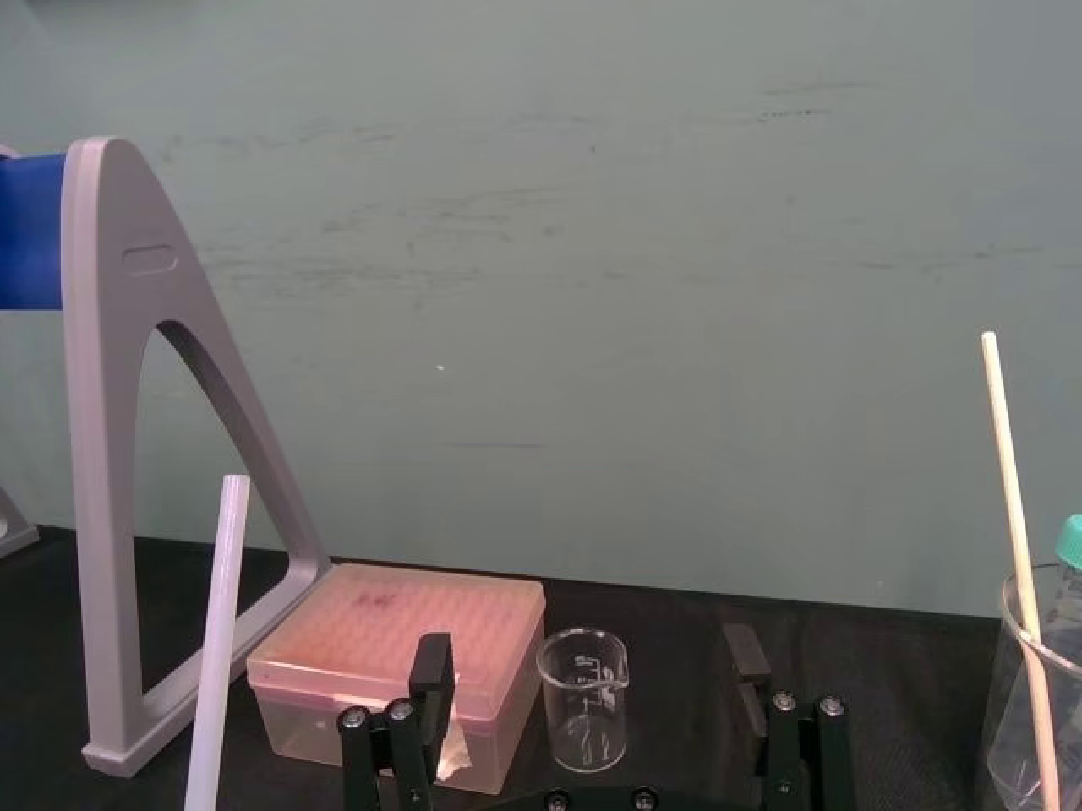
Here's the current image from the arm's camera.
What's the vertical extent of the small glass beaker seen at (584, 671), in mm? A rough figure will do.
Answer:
49
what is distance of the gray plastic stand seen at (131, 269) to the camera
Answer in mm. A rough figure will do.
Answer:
288
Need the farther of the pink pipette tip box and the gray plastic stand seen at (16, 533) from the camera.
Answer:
gray plastic stand
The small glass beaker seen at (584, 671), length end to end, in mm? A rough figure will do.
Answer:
60
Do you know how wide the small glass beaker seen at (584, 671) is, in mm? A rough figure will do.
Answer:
32
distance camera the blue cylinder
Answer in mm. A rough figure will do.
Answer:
292
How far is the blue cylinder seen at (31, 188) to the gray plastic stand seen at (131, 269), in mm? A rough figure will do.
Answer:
60
